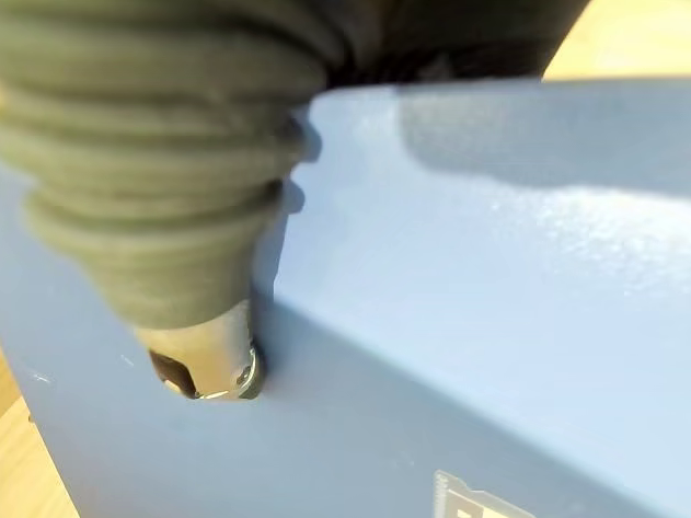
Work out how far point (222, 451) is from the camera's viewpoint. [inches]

5.4 in

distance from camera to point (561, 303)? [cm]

6.7 cm

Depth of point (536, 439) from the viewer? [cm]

7.9 cm

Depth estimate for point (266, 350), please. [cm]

10.7 cm

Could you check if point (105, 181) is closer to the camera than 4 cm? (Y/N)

N

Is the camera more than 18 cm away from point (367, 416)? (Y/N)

N

